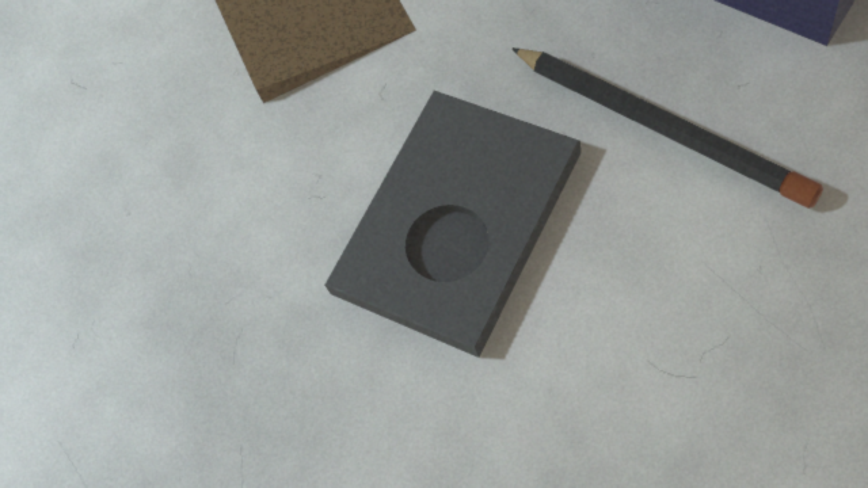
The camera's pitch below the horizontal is 63°.
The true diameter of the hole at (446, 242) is 2.5 cm.
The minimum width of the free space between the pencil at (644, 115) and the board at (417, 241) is 1.6 cm.
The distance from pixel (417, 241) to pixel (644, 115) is 8.0 cm.
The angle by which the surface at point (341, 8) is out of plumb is 82°.
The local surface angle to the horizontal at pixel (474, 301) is 0°.
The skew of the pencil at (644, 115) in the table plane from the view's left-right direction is 36°.
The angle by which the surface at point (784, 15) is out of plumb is 0°.
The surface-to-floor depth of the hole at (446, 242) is 0.5 cm.
